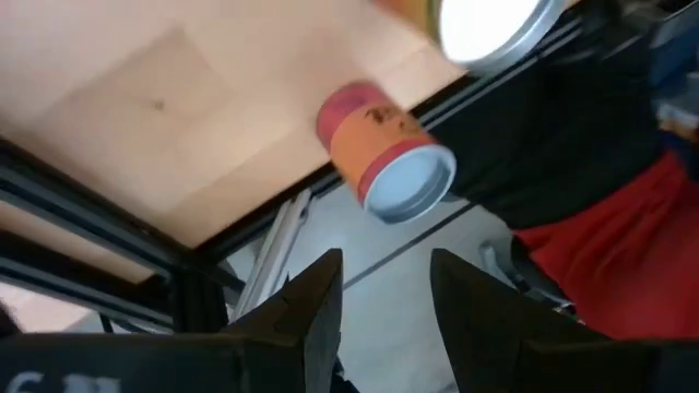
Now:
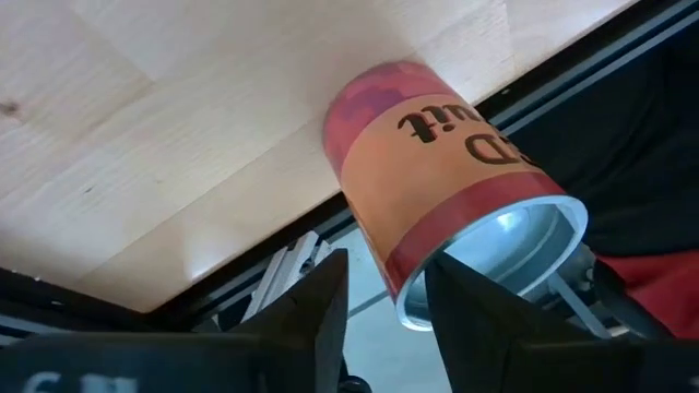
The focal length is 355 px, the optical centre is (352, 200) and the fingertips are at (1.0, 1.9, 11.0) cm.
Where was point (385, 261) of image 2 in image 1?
[357, 184]
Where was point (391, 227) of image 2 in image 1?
[363, 163]
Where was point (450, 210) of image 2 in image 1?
[388, 152]
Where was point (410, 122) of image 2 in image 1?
[371, 113]
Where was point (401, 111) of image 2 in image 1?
[366, 108]
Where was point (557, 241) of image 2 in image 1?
[443, 179]
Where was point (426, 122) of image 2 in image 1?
[379, 114]
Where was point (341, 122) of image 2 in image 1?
[332, 114]
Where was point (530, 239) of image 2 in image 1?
[430, 180]
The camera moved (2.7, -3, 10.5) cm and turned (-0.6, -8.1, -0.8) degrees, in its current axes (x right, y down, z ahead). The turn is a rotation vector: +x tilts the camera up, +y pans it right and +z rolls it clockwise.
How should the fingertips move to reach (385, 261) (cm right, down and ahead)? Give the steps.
Same point in image 1: (357, 184)
Lens distortion: small
Corrected for the turn = (357, 184) rotated by (0.6, 8.1, 0.8) degrees = (408, 180)
Disparity in y = 180 - 261 = -81 px
Pixels from centre = 180 - 200 = -20 px
Depth = (focal length · move down - pixels from centre · move ahead) / disparity = (355 · (-3) - (-20) · 10.5) / (-81) = (-1065 - (-210)) / (-81) = -855 / (-81) = 10.6 cm
Right of the camera = (x - centre x) · depth / focal length = (385 - 352) · 10.6 / 355 = 1.0 cm
Down from the camera = (y - centre y) · depth / focal length = (261 - 200) · 10.6 / 355 = 1.8 cm
Offset = (right, down, depth) - fingertips = (1.0, 1.8, 10.6) - (1.0, 1.9, 11.0) = (0.0, -0.1, -0.4) cm
Between the fingers? yes
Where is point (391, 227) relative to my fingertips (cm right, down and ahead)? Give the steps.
Same point in image 1: (363, 163)
Lens distortion: small
Corrected for the turn = (363, 163) rotated by (0.6, 8.1, 0.8) degrees = (414, 159)
Disparity in y = 159 - 227 = -68 px
Pixels from centre = 159 - 200 = -41 px
Depth = (focal length · move down - pixels from centre · move ahead) / disparity = (355 · (-3) - (-41) · 10.5) / (-68) = (-1065 - (-430.5)) / (-68) = -634.5 / (-68) = 9.3 cm
Right of the camera = (x - centre x) · depth / focal length = (391 - 352) · 9.3 / 355 = 1.0 cm
Down from the camera = (y - centre y) · depth / focal length = (227 - 200) · 9.3 / 355 = 0.7 cm
Offset = (right, down, depth) - fingertips = (1.0, 0.7, 9.3) - (1.0, 1.9, 11.0) = (0.0, -1.2, -1.7) cm
Between the fingers? maybe
